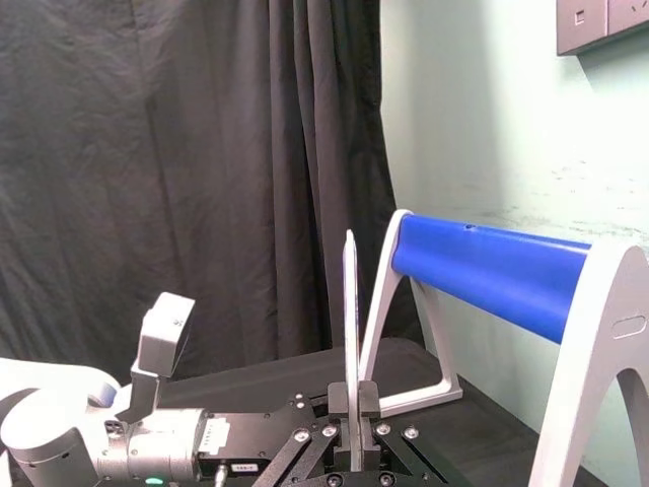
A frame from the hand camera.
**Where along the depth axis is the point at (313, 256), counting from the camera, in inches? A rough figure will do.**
41 inches from the camera.

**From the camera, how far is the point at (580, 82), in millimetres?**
The point at (580, 82) sits about 643 millimetres away.

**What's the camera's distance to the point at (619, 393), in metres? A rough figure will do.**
The depth is 0.66 metres.

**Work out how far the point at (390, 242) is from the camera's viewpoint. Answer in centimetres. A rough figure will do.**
Close to 50 centimetres.

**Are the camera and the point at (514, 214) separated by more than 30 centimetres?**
yes

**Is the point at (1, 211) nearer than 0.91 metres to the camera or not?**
no

